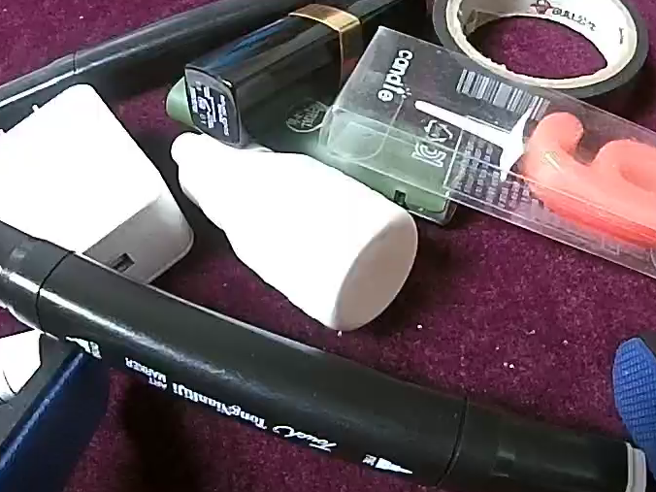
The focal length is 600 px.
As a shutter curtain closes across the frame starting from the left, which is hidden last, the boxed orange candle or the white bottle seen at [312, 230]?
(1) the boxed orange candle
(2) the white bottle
1
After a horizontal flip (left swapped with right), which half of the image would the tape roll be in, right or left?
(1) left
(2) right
1
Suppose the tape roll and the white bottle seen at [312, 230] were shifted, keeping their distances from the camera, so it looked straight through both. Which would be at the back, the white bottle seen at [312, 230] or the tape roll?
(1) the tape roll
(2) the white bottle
1
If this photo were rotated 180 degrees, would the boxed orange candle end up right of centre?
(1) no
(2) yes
1
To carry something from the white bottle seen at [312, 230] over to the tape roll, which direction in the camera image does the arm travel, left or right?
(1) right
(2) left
1
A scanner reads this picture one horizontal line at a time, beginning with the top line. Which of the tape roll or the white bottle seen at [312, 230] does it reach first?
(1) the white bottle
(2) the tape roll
2
